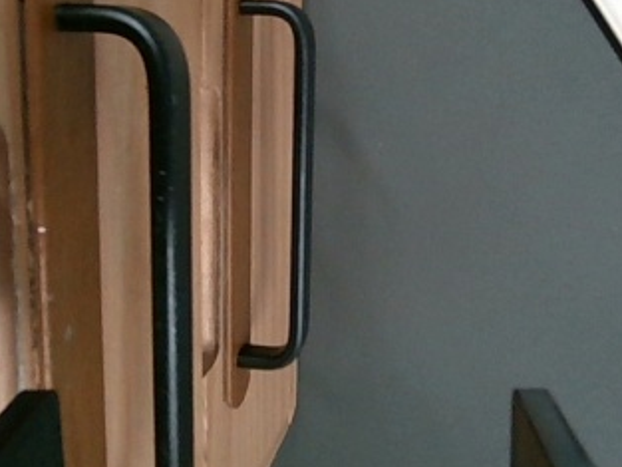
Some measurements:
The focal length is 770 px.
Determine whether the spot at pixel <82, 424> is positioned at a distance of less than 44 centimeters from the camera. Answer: yes
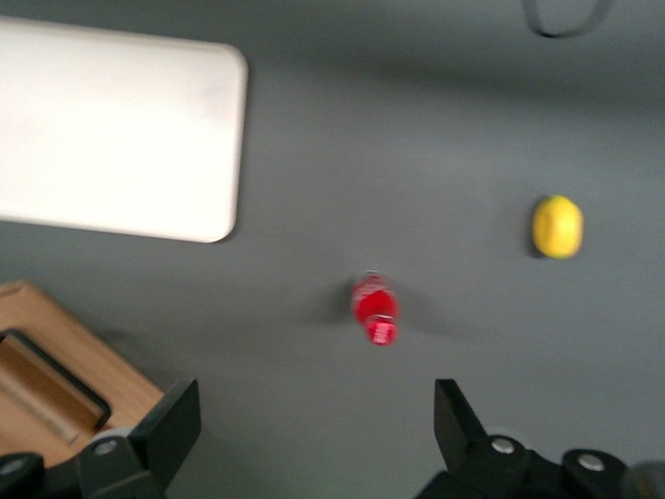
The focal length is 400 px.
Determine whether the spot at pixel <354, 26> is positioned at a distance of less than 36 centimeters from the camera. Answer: no
